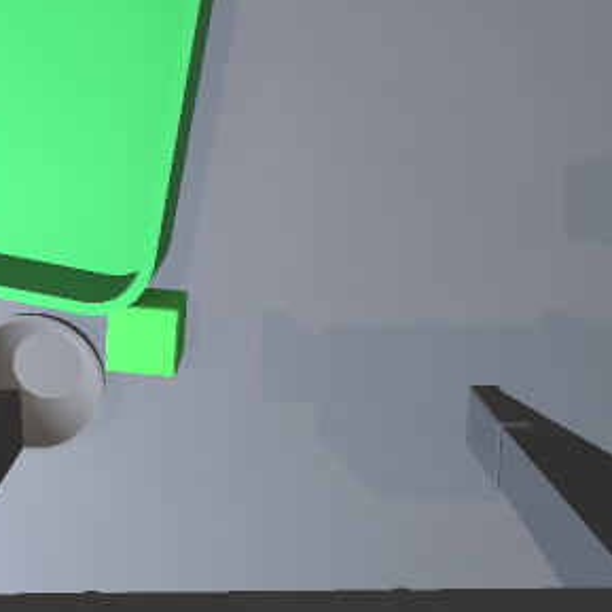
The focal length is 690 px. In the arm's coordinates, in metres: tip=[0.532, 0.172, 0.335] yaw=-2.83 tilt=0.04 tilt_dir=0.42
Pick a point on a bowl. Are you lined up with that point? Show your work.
Bowl: at (39, 375)
Where the gripper would land: (259, 227)
Offset right in the image ≈ -0.133 m
Offset up in the image ≈ -0.091 m
Image right, in the arm's axes = (cos(yaw), sin(yaw)) = (cos(-2.83), sin(-2.83)) = (-0.952, -0.307)
Image up, in the arm's axes = (-sin(yaw), cos(yaw)) = (0.307, -0.952)
Move = offset right · image right + offset up · image up = -0.133 · (-0.952, -0.307) + (-0.091) · (0.307, -0.952) = (0.099, 0.127) m
Target = tip + move = (0.532, 0.172) + (0.099, 0.127) = (0.631, 0.299) m
Distance to move = √(0.099² + 0.127²) = 0.161 m
Lined up (within 0.02 m)? 0.161 ≥ 0.02, so no
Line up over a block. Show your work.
Block: at (149, 333)
Where the gripper would land: (259, 227)
Offset right in the image ≈ -0.060 m
Offset up in the image ≈ -0.051 m
Image right, in the arm's axes = (cos(yaw), sin(yaw)) = (cos(-2.83), sin(-2.83)) = (-0.952, -0.307)
Image up, in the arm's axes = (-sin(yaw), cos(yaw)) = (0.307, -0.952)
Move = offset right · image right + offset up · image up = -0.060 · (-0.952, -0.307) + (-0.051) · (0.307, -0.952) = (0.041, 0.067) m
Target = tip + move = (0.532, 0.172) + (0.041, 0.067) = (0.573, 0.239) m
Distance to move = √(0.041² + 0.067²) = 0.079 m
Lined up before the move (within 0.02 m)? 0.079 ≥ 0.02, so no
